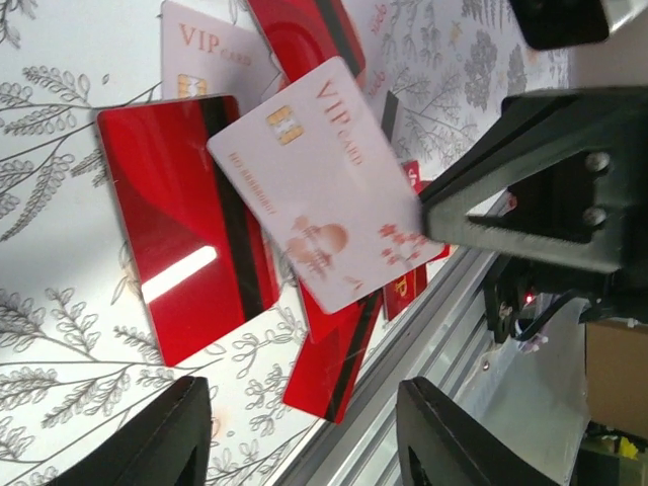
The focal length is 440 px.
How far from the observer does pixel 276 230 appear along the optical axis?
16.3cm

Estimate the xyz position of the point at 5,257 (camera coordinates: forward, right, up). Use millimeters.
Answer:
(107, -82, -4)

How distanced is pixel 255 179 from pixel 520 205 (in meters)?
0.120

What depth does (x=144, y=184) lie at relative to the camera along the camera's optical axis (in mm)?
134

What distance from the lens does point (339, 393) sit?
0.748ft

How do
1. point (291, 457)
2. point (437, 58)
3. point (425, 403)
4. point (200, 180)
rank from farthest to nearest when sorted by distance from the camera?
point (437, 58) → point (291, 457) → point (200, 180) → point (425, 403)

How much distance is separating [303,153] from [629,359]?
822 mm

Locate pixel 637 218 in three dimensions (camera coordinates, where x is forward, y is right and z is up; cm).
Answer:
(17.1, 11.8, 0.9)

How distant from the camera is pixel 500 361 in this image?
41.9 centimetres

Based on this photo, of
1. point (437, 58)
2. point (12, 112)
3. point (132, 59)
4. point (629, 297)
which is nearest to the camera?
point (12, 112)

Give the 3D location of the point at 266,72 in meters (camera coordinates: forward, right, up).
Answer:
(0.171, -0.023, 0.067)

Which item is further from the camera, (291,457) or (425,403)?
(291,457)

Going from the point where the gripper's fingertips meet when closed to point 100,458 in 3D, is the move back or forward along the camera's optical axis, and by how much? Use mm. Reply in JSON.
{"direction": "back", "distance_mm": 37}

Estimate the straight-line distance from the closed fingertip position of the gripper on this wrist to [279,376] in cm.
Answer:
10.1

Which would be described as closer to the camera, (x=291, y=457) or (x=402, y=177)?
(x=402, y=177)

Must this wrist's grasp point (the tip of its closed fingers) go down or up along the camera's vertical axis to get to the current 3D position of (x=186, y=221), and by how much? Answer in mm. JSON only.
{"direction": "up", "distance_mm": 42}

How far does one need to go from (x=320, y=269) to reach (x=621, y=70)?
0.141 m

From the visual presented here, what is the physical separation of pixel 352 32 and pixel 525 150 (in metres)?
0.101

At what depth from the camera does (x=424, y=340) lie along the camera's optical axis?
300 mm

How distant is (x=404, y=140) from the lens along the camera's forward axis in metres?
0.259

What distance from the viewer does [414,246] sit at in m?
0.173

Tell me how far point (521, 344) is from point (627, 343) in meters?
0.409

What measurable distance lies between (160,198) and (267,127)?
0.140 feet

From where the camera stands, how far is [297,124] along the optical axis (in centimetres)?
14.8

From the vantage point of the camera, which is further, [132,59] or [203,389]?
[132,59]

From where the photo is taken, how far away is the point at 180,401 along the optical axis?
0.078 meters

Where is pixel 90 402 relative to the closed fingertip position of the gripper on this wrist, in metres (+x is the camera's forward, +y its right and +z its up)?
(0.032, -0.066, -0.014)
